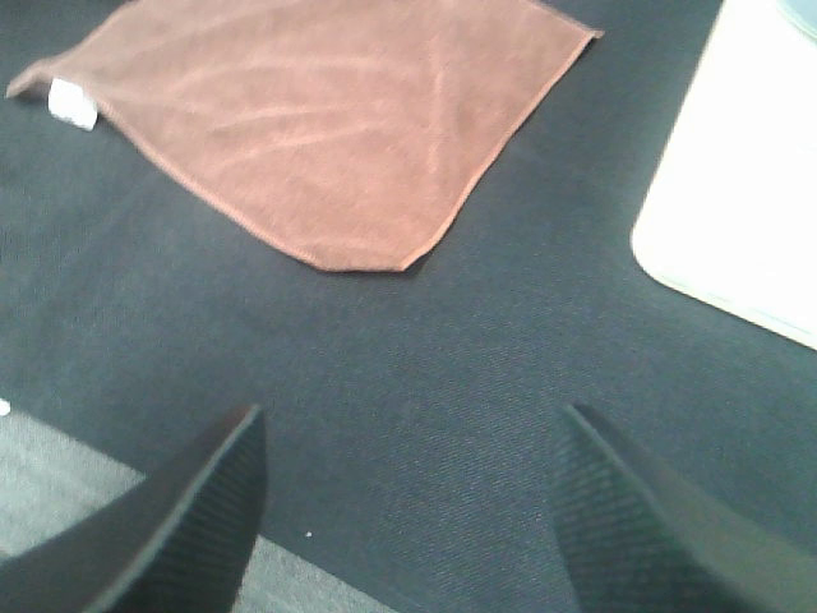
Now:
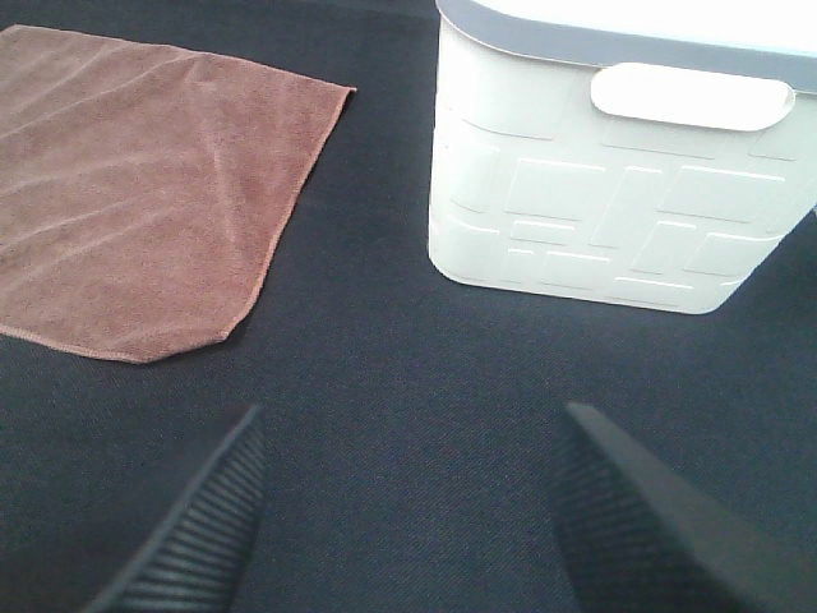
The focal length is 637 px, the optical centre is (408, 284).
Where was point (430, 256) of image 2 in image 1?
[632, 241]
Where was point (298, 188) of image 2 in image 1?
[509, 132]
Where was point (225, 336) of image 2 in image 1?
[403, 267]
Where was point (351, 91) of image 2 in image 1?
[593, 37]
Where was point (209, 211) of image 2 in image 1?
[418, 134]
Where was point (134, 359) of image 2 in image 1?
[318, 264]
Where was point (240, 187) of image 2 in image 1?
[453, 116]
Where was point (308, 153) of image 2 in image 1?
[530, 97]
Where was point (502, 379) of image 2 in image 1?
[674, 399]
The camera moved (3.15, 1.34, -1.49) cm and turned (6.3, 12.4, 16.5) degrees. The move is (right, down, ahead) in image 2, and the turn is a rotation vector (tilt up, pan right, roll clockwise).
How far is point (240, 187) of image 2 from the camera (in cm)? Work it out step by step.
Match in image 1: (453, 116)
Lens distortion: small
Corrected for the turn = (453, 116) rotated by (-6.3, -12.4, -16.5) degrees = (277, 200)
Shift in x = 277 − 240 = 37 px
Pixels from centre = 277 − 408 = -131 px
Depth = (focal length × move right − pixels from centre × move ahead) ÷ shift = (637 × 3.15 − (-131) × (-1.49)) ÷ 37 = (2006.55 − 195.19) ÷ 37 = 1811.36 ÷ 37 = 49.0 cm
